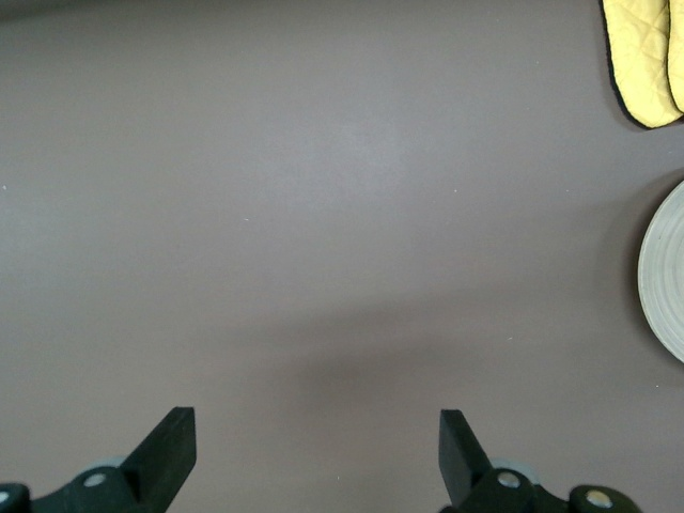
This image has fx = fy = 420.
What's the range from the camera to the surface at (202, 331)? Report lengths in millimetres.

The distance between the lens and the surface at (202, 331) is 568 millimetres.

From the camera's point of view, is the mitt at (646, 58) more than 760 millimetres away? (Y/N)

N

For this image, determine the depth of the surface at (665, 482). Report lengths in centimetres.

The distance from the camera to the surface at (665, 482) is 56.8 centimetres.

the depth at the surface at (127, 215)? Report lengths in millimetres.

The surface at (127, 215) sits 555 millimetres from the camera.

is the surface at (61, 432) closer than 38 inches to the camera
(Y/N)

Y

